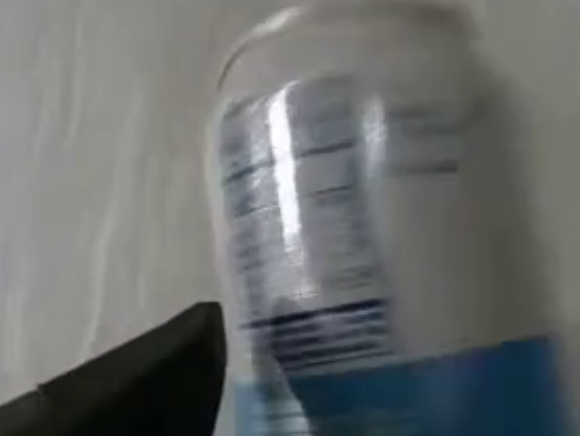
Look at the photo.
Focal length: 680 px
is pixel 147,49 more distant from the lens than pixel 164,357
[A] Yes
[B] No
A

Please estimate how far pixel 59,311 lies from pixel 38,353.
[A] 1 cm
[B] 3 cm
A

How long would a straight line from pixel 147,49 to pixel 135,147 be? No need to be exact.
3 cm.

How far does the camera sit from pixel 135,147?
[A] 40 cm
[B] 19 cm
B

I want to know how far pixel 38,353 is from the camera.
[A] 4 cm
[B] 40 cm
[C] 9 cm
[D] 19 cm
D

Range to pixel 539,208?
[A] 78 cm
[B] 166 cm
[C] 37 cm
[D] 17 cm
D

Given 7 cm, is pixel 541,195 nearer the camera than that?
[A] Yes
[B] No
B

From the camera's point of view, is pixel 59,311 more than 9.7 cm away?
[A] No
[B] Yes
B

